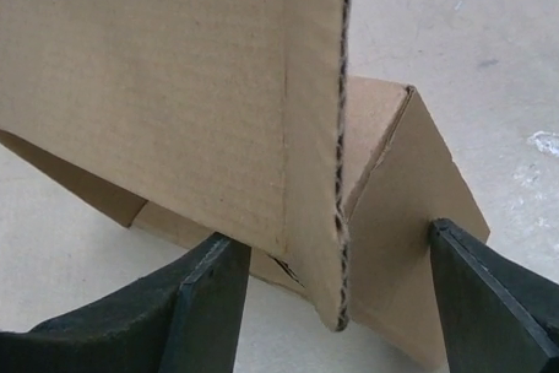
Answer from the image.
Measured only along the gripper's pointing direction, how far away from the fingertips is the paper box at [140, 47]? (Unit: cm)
2.4cm or so.

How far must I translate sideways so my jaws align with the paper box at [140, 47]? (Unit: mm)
Maybe 51mm left.

